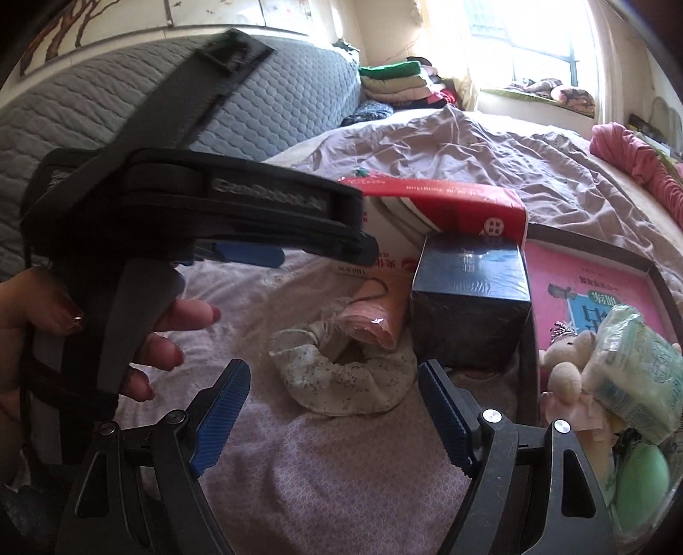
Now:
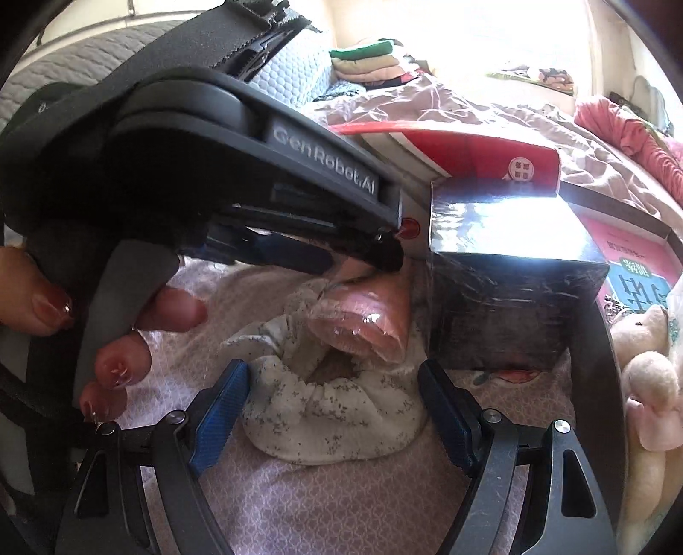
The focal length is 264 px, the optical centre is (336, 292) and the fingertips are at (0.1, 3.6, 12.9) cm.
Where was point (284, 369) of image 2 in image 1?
[319, 354]
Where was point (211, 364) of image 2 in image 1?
[264, 351]
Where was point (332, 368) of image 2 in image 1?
[351, 351]
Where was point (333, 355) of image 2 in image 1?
[352, 344]
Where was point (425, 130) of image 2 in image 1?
[425, 195]
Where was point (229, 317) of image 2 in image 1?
[279, 319]
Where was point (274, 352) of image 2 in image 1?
[314, 343]
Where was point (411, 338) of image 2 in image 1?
[403, 337]
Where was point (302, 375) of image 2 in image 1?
[331, 358]
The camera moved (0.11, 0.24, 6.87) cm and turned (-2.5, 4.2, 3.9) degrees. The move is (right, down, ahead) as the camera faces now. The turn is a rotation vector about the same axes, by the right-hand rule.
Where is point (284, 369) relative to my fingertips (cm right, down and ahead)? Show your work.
Same point in image 1: (319, 354)
Lens distortion: small
Corrected for the turn = (319, 354) rotated by (2.5, -4.2, -3.9) degrees = (304, 344)
Shift in y = 344 - 369 = -25 px
Pixels from centre = 344 - 292 = 52 px
Depth = (focal length * move down - pixels from centre * move ahead) / shift = (264 * 0.24 - 52 * 6.87) / (-25) = (63.36 - 357.24) / (-25) = -293.88 / (-25) = 11.8 cm
Right of the camera ~ -2.5 cm
Down from the camera ~ 3.6 cm
Offset = (right, down, depth) - fingertips = (-2.5, 3.6, 11.8) - (0.1, 3.6, 12.9) = (-2.6, 0.0, -1.1) cm
Would closing now pinch that exact spot? maybe
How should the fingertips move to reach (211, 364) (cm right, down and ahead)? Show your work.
Same point in image 1: (264, 351)
Lens distortion: too large to triangulate
Estimated depth ~ 13.3 cm
Right of the camera ~ -7.1 cm
Down from the camera ~ 4.1 cm
Offset = (right, down, depth) - fingertips = (-7.1, 4.1, 13.3) - (0.1, 3.6, 12.9) = (-7.2, 0.5, 0.4) cm
Would closing now pinch that exact spot? no
